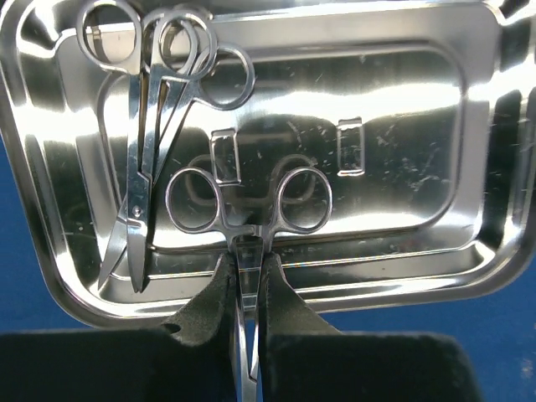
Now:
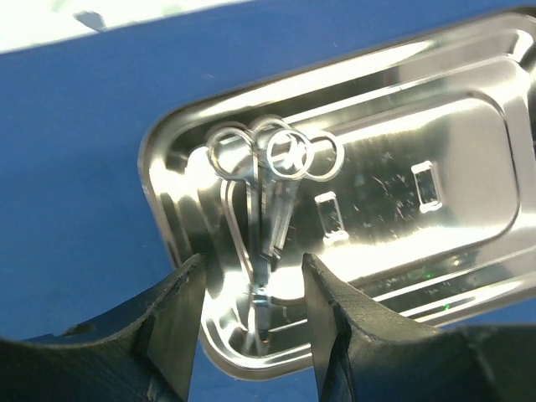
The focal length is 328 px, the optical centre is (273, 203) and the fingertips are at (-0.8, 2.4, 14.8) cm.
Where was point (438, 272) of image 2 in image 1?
[343, 253]
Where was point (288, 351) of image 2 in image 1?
[162, 303]
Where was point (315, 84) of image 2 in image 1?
out of view
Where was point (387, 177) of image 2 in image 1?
[305, 126]
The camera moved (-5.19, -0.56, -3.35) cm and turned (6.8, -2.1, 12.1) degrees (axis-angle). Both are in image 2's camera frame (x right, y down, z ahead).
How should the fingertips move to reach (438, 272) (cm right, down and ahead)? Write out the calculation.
In image 1: (343, 253)
Lens distortion: small
With the camera's turn undone = (343, 253) rotated by (-6.8, 2.1, -12.1) degrees = (371, 276)
Parallax in x = 371 − 438 = -67 px
Pixels from centre = 371 − 273 = 98 px
Depth = (focal length × move right − pixels from centre × move ahead) ÷ parallax = (328 × (-5.19) − 98 × (-3.35)) ÷ (-67) = (-1702.32 − (-328.3)) ÷ (-67) = -1374.02 ÷ (-67) = 20.5 cm
Right of the camera = (x − centre x) × depth ÷ focal length = (438 − 273) × 20.5 ÷ 328 = 10.3 cm
Down from the camera = (y − centre y) × depth ÷ focal length = (272 − 203) × 20.5 ÷ 328 = 4.3 cm
Offset = (right, down, depth) − fingertips = (10.3, 4.3, 20.5) − (-0.8, 2.4, 14.8) = (11.1, 1.9, 5.7) cm
Would closing now pinch that exact spot? no
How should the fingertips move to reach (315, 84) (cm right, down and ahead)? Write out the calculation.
In image 1: out of view, so can't triangulate
Depth ≈ 18.0 cm
Right of the camera = (x − centre x) × depth ÷ focal length = (315 − 273) × 18.0 ÷ 328 = 2.3 cm
Down from the camera = (y − centre y) × depth ÷ focal length = (84 − 203) × 18.0 ÷ 328 = -6.5 cm
Offset = (right, down, depth) − fingertips = (2.3, -6.5, 18.0) − (-0.8, 2.4, 14.8) = (3.1, -8.9, 3.2) cm
Would closing now pinch that exact spot? no
